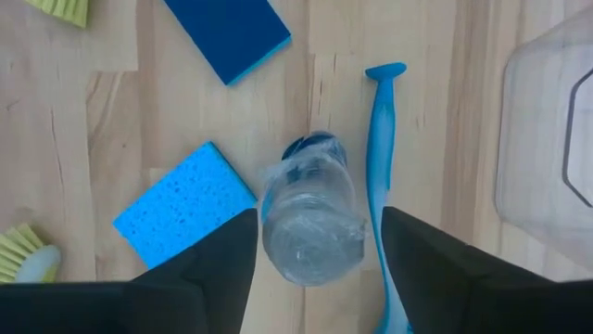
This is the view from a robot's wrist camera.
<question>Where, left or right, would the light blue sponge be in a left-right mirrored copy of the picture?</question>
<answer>right</answer>
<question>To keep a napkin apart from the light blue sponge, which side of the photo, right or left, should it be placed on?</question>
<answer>right</answer>
